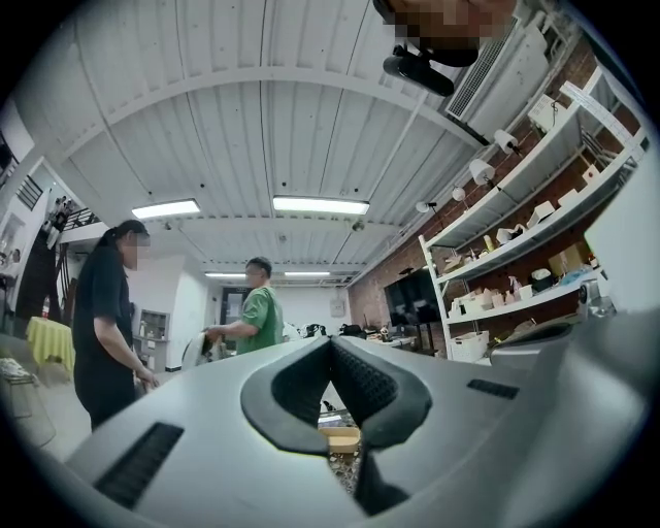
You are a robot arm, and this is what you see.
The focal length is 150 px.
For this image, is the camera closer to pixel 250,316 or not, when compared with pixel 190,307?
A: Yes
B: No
A
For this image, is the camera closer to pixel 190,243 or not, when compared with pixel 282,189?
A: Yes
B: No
B
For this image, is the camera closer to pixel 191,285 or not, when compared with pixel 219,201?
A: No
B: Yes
A
